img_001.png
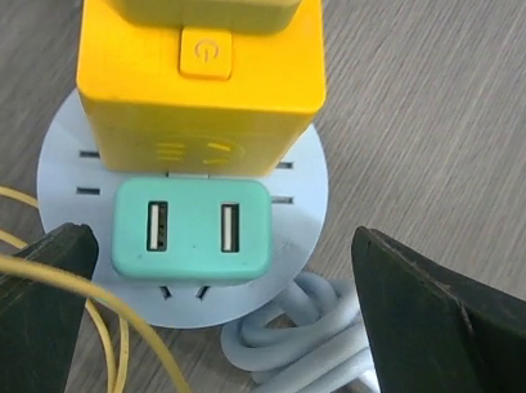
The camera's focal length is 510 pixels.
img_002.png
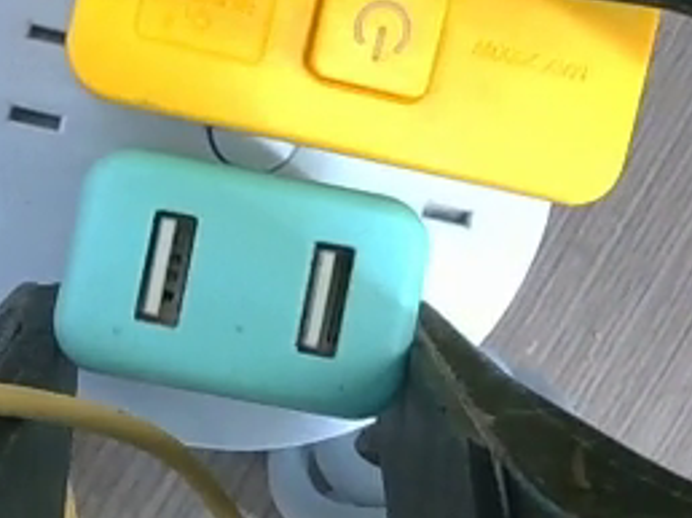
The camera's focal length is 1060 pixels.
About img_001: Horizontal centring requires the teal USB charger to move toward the right.
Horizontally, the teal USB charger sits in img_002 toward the left.
